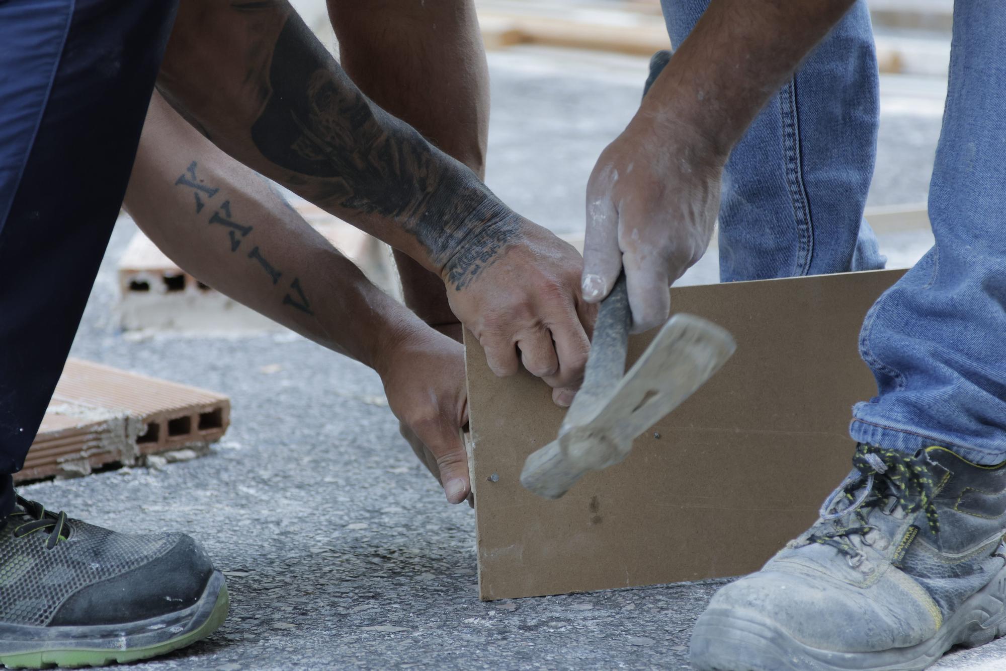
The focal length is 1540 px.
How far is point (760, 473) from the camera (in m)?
1.28
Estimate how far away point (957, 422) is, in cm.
111.4
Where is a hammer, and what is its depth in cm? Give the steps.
Pixel: (626, 394)
Endpoints: (532, 491), (697, 317)
Apparent size = √((697 − 532)² + (491 − 317)²) = 240 px
True size ≈ 16.6 cm
Depth = focal length × true size ÷ apparent size = 1540 × 16.6 ÷ 240 = 106.5 cm
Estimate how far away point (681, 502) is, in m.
1.27
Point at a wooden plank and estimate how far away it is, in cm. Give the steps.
Pixel: (689, 454)
Endpoints: (481, 560), (900, 273)
Apparent size = √((900 − 481)² + (560 − 273)²) = 508 px
True size ≈ 41.9 cm
Depth = focal length × true size ÷ apparent size = 1540 × 41.9 ÷ 508 = 127.0 cm
